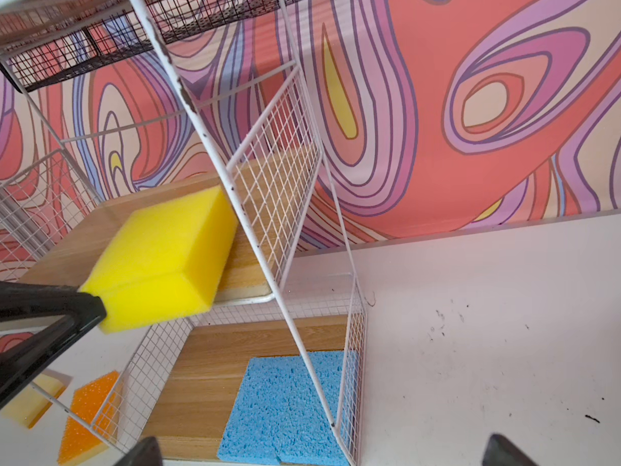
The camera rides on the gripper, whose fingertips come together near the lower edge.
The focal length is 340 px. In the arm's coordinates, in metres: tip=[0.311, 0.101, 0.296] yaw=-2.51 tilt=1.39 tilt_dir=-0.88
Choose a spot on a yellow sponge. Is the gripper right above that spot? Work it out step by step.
Yellow sponge: at (156, 274)
Spot straight below the gripper: below the image
Gap right in the image ~ -0.084 m
Gap up in the image ~ 0.094 m
Image right, in the arm's axes = (cos(yaw), sin(yaw)) = (cos(-2.51), sin(-2.51)) = (-0.807, -0.590)
Image up, in the arm's axes = (-sin(yaw), cos(yaw)) = (0.590, -0.807)
Move = gap right * image right + gap up * image up = -0.084 * (-0.807, -0.590) + 0.094 * (0.590, -0.807) = (0.123, -0.026) m
New position = tip + move = (0.311, 0.101) + (0.123, -0.026) = (0.434, 0.075) m
Distance to move = sqrt(0.123**2 + (-0.026)**2) = 0.126 m
Lined up (within 0.02 m)? 0.126 >= 0.02, so no
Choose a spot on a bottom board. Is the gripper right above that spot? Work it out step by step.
Bottom board: at (193, 409)
Spot straight below the gripper: below the image
Gap right in the image ~ -0.245 m
Gap up in the image ~ 0.203 m
Image right, in the arm's axes = (cos(yaw), sin(yaw)) = (cos(-2.51), sin(-2.51)) = (-0.807, -0.590)
Image up, in the arm's axes = (-sin(yaw), cos(yaw)) = (0.590, -0.807)
Move = gap right * image right + gap up * image up = -0.245 * (-0.807, -0.590) + 0.203 * (0.590, -0.807) = (0.317, -0.019) m
New position = tip + move = (0.311, 0.101) + (0.317, -0.019) = (0.628, 0.082) m
Distance to move = sqrt(0.317**2 + (-0.019)**2) = 0.318 m
Lined up (within 0.02 m)? 0.318 >= 0.02, so no
